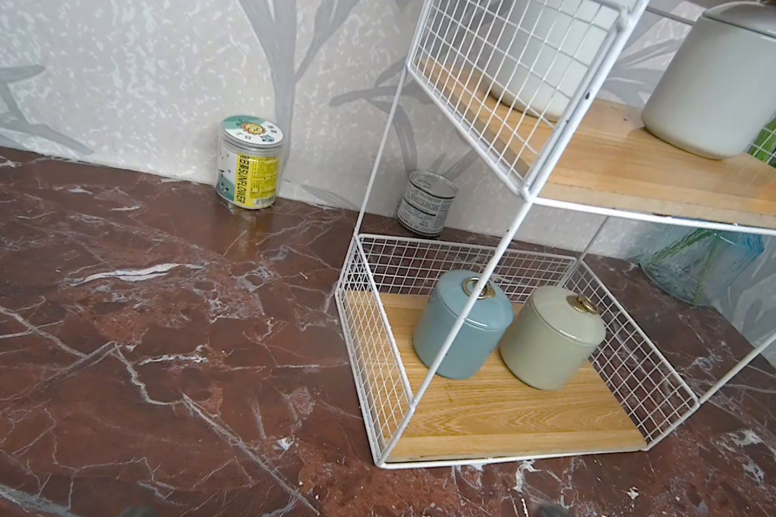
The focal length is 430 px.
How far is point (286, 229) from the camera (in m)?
0.559
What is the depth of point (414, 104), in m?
0.595
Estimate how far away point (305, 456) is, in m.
0.345
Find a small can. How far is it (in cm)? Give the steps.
Location: (426, 203)
Opposite edges: (414, 232), (436, 174)
Apparent size = sqrt((436 - 414)^2 + (232 - 174)^2) = 62 px
True size: about 9.0 cm
Distance from the camera = focal length * true size / apparent size = 430 * 9.0 / 62 = 62.4 cm
